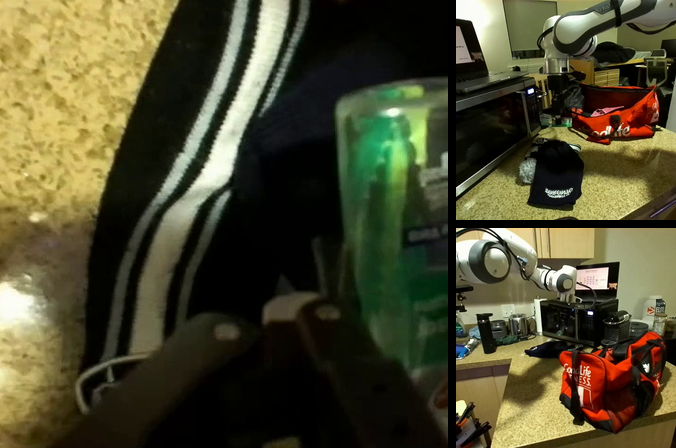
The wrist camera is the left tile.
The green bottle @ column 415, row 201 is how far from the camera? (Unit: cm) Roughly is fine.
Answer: 14 cm
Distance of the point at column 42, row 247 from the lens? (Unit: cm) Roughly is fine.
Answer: 31 cm
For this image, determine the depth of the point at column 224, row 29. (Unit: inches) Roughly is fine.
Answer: 10 in
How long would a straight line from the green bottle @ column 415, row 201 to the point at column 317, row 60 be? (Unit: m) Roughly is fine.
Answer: 0.13 m
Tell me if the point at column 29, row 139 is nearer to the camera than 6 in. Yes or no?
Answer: no
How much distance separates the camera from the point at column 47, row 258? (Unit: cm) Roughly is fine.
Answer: 32 cm
